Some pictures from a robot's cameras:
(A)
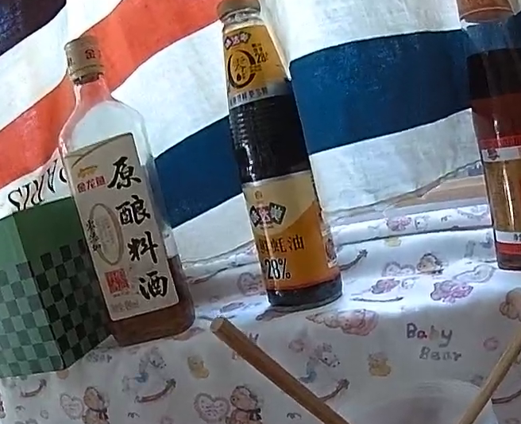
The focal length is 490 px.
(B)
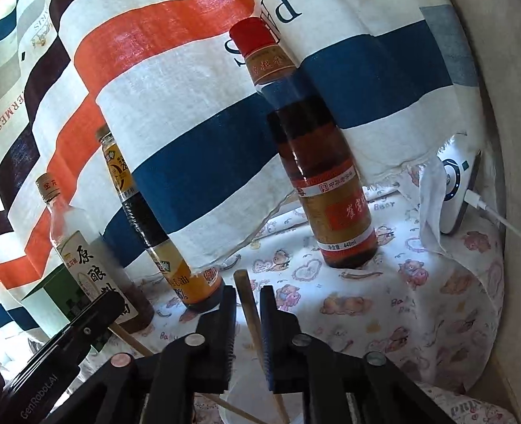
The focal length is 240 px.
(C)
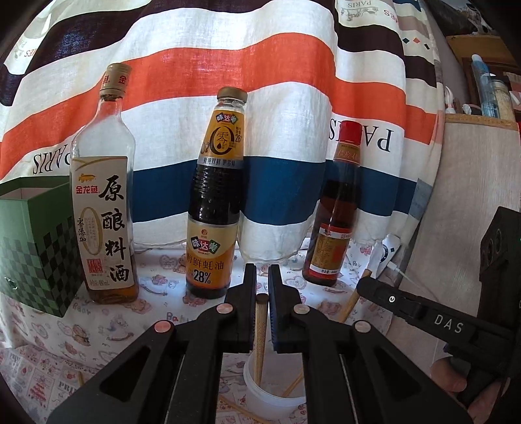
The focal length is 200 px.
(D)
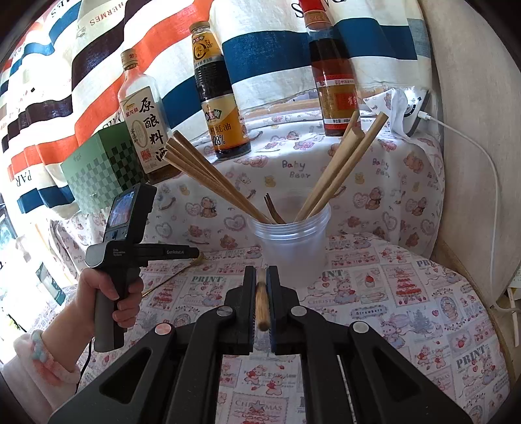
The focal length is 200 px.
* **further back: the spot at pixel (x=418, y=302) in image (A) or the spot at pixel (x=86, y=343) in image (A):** the spot at pixel (x=86, y=343) in image (A)
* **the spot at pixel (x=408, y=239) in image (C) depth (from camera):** 29.2 centimetres
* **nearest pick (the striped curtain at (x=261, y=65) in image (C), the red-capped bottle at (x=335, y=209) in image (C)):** the striped curtain
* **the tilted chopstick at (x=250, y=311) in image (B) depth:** 11.3 centimetres
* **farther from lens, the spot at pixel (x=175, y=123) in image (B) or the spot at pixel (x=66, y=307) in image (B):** the spot at pixel (x=66, y=307) in image (B)
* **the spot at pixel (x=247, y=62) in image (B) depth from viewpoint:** 19.5 centimetres
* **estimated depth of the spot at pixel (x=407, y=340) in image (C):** 25.6 centimetres
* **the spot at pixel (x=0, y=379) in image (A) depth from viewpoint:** 40.7 centimetres
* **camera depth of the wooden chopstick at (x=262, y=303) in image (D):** 8.9 centimetres
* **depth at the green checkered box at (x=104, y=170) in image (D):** 25.6 centimetres
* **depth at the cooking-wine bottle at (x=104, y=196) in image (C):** 14.3 centimetres
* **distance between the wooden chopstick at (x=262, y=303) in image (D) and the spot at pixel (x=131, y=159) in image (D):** 35.3 centimetres
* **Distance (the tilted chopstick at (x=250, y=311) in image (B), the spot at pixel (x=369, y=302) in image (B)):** 13.7 centimetres
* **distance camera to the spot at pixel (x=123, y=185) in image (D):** 28.0 centimetres
